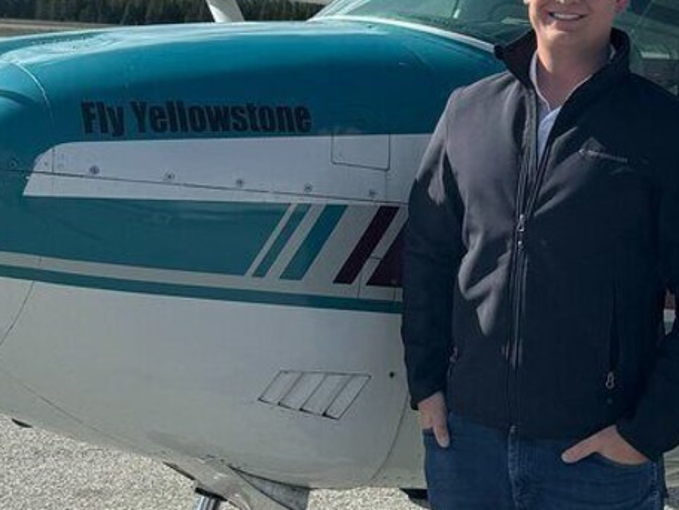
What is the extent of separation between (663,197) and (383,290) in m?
0.75

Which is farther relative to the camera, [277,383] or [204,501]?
[204,501]

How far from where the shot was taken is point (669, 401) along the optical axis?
86.7 inches

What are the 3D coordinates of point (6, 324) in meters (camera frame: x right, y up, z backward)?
(-0.69, -0.14, -2.48)

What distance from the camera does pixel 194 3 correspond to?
49.9 m

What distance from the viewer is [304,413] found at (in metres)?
2.74

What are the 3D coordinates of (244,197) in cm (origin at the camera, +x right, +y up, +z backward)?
(-21, 13, -255)

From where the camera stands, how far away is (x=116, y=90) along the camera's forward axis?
2.48 m

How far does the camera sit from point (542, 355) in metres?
2.26

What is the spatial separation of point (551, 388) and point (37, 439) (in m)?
3.67

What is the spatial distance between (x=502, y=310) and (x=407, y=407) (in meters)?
0.62

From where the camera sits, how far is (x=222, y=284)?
256cm

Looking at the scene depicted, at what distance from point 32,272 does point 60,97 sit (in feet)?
1.20

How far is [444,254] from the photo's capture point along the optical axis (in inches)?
96.1

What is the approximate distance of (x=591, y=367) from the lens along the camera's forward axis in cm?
224

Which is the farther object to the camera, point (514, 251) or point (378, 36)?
point (378, 36)

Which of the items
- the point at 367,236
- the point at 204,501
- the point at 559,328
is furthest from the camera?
the point at 204,501

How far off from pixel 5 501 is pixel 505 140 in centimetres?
314

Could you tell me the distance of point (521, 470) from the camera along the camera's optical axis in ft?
7.73

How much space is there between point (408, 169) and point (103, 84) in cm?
71

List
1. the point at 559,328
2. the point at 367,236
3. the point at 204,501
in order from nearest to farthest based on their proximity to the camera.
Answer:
the point at 559,328, the point at 367,236, the point at 204,501

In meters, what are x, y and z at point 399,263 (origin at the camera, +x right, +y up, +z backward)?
(0.14, -0.02, -2.69)
